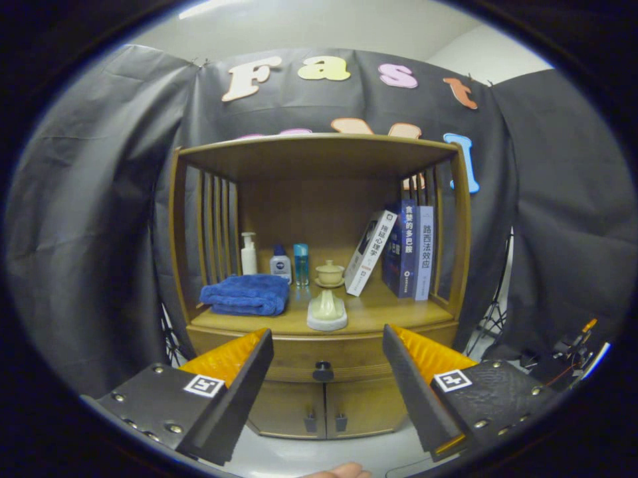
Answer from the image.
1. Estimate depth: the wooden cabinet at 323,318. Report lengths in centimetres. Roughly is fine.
37
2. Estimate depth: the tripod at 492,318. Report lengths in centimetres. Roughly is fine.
96
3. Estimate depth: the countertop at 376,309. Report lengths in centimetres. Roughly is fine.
45
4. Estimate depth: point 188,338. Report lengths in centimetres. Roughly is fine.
74
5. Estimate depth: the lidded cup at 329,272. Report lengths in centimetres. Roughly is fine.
61
